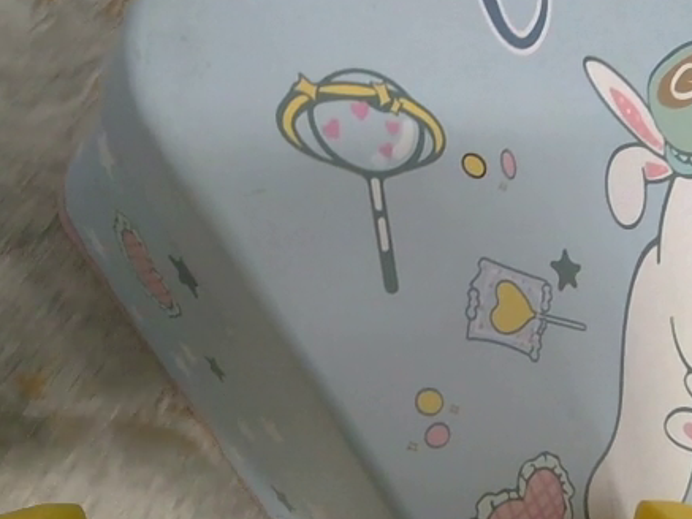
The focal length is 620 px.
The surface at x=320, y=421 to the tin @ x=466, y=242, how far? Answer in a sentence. Going straight from the surface at x=320, y=421 to the tin @ x=466, y=242 covers 0.030 m.
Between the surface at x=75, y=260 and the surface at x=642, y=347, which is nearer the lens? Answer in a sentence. Weighing the surface at x=642, y=347 against the surface at x=75, y=260 for camera distance, the nearer is the surface at x=642, y=347.
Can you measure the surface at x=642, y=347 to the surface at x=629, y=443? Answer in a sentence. The vector from the surface at x=642, y=347 to the surface at x=629, y=443 has a length of 0.015 m.
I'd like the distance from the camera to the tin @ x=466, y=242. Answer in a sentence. Relative to the camera, the tin @ x=466, y=242 sits at a depth of 0.082 m.
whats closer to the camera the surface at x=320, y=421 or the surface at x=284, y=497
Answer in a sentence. Looking at the surface at x=320, y=421 and the surface at x=284, y=497, the camera sits closer to the surface at x=320, y=421.
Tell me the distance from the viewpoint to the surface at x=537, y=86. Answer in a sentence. Measured from the camera, the surface at x=537, y=86 is 0.091 m away.
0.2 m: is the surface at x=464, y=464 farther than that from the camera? no
